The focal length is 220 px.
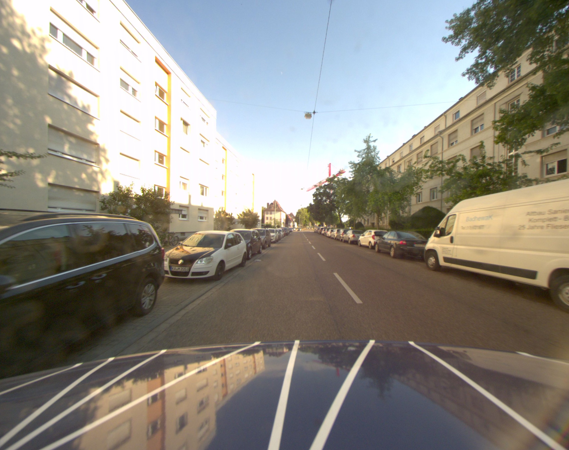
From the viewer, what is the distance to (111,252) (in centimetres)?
433

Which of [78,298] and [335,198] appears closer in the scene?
[78,298]

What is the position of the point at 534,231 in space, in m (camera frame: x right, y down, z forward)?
(5.10, 0.14, 4.20)

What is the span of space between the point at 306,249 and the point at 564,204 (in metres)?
13.9

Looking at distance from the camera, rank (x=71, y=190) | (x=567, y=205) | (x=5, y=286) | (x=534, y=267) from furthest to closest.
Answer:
(x=71, y=190) > (x=534, y=267) > (x=567, y=205) > (x=5, y=286)

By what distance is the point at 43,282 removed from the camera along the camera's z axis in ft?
8.60

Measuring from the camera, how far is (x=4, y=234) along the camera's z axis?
236cm

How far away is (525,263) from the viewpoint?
14.2ft

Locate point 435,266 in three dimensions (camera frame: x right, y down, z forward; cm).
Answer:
(524, 143, 734)

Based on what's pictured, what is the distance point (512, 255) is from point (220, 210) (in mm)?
33353

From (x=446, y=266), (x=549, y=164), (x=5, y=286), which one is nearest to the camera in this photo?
(x=5, y=286)

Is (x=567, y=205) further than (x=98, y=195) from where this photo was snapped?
No

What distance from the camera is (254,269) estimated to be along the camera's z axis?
9.27m

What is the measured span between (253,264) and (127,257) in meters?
6.97

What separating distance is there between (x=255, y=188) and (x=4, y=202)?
4888 cm

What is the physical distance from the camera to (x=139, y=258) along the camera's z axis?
4.02 meters

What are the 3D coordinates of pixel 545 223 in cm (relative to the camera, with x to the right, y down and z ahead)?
(513, -3, 403)

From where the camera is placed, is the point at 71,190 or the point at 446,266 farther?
the point at 71,190

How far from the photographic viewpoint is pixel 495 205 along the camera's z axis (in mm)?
5257

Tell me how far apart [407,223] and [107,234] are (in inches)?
1016

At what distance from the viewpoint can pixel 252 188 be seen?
54.9 metres

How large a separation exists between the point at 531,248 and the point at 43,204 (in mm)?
17567

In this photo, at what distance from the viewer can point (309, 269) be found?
28.9ft
